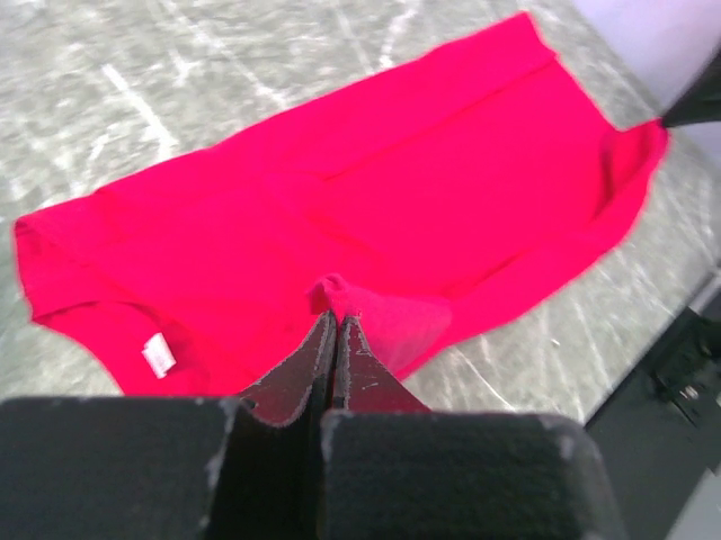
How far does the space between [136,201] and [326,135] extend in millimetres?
187

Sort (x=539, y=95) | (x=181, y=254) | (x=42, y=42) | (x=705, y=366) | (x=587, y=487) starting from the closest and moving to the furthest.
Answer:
(x=587, y=487), (x=181, y=254), (x=42, y=42), (x=705, y=366), (x=539, y=95)

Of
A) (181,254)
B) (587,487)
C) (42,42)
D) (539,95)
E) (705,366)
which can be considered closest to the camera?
(587,487)

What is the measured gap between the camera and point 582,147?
1.810 ft

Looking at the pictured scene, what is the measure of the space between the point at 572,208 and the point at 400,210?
220 mm

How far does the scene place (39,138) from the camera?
365 mm

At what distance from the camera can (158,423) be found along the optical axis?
0.033 m

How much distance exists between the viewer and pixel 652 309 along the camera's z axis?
49.8 centimetres

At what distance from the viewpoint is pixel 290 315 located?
1.188 feet

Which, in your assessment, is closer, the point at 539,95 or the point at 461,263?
the point at 461,263

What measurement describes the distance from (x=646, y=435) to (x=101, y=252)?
52.4cm

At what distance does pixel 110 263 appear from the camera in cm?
33.2

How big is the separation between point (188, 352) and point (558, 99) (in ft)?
1.765

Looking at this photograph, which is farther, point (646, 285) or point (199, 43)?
point (646, 285)

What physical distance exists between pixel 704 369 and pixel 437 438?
0.583 metres

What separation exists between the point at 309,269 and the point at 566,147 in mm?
373

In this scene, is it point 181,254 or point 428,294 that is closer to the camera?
point 181,254

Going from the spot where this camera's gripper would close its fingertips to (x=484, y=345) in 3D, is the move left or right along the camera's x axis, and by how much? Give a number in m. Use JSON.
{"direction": "right", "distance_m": 0.126}

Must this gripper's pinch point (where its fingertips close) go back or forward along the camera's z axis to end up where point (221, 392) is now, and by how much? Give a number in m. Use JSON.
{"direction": "forward", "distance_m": 0.184}

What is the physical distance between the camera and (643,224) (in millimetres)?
541

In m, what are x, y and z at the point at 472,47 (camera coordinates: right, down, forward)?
(0.142, -0.281, 0.546)

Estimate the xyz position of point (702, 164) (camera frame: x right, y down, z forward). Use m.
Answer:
(0.487, -0.154, 0.618)

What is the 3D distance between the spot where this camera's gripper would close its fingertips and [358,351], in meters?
0.042

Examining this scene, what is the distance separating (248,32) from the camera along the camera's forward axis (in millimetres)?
465

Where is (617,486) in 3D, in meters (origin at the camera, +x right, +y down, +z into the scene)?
(0.242, 0.200, 0.407)

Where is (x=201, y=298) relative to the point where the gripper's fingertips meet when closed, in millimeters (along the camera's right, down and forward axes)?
(-118, 3, 197)

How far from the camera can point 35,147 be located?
361 mm
